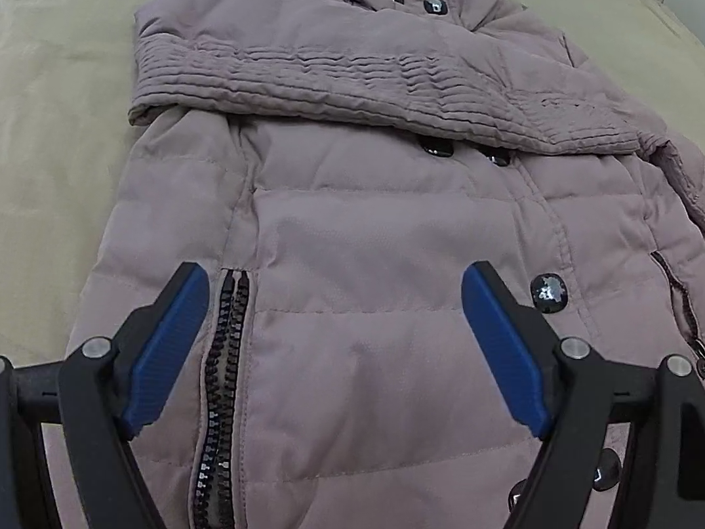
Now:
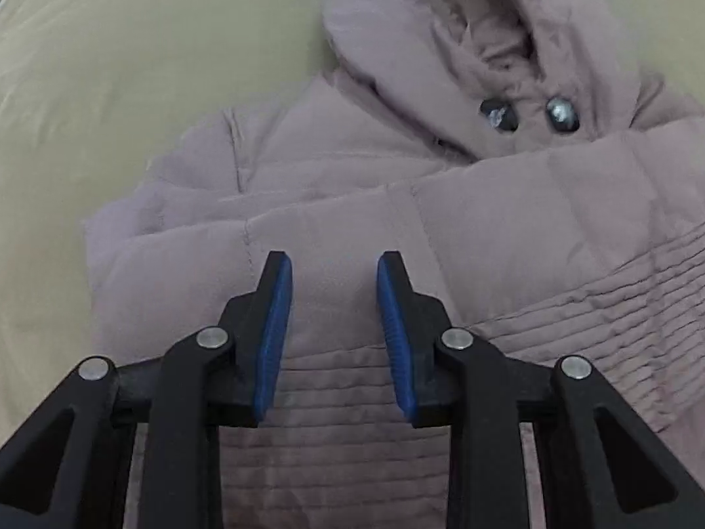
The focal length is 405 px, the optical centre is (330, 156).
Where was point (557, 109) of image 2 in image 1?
[432, 2]
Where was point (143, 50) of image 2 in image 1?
out of view
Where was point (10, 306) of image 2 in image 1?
[68, 54]
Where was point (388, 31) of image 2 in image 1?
out of view
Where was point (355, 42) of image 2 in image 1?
out of view
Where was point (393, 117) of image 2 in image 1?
out of view
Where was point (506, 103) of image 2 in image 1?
out of view
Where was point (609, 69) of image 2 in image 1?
out of view
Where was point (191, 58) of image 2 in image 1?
out of view
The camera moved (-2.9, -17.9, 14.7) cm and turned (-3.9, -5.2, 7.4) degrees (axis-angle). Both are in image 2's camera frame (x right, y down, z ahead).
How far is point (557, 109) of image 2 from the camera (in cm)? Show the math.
In image 1: (432, 2)
Lens distortion: too large to triangulate
Depth by eye ≈ 23.8 cm
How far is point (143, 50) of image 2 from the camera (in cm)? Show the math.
In image 1: out of view, so can't triangulate
Depth by eye ≈ 33.3 cm
